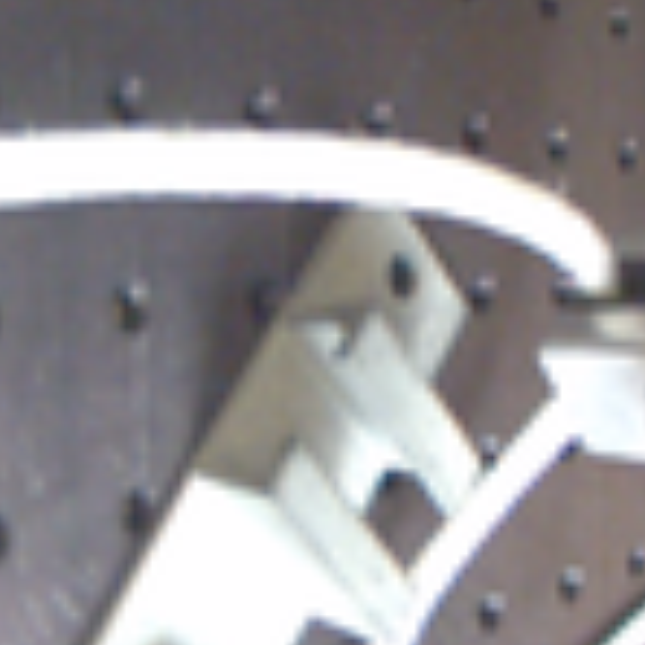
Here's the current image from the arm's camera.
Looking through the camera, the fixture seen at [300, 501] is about 12.9 centimetres away.
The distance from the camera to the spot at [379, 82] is 17.3 centimetres.
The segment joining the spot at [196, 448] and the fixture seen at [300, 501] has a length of 2.9 centimetres.
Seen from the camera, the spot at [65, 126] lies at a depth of 14.0 centimetres.
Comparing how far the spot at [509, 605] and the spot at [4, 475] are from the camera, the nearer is the spot at [4, 475].
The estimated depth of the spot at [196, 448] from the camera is 15.2 centimetres.
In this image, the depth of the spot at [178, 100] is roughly 15.1 centimetres.
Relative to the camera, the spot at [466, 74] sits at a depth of 18.6 centimetres.
